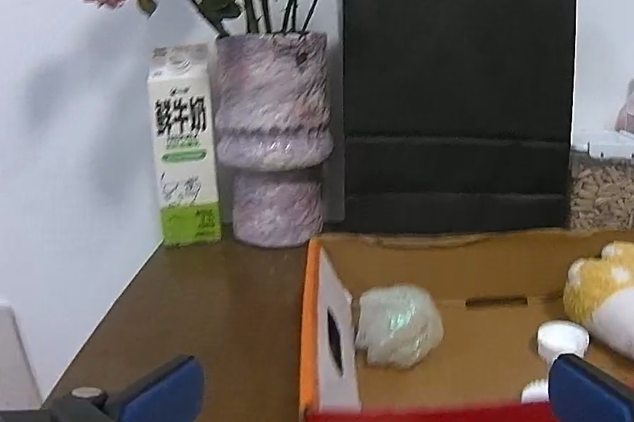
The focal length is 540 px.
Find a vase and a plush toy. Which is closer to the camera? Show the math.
Vase: pixel (274, 134), depth ≈ 56.5 cm
Plush toy: pixel (609, 298), depth ≈ 40.4 cm
Comparison: 40.4 < 56.5
Answer: plush toy
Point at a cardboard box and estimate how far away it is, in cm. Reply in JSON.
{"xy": [452, 416], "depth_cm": 24.8}
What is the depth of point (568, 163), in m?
0.603
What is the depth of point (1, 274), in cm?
75.1
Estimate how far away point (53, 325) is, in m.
0.783
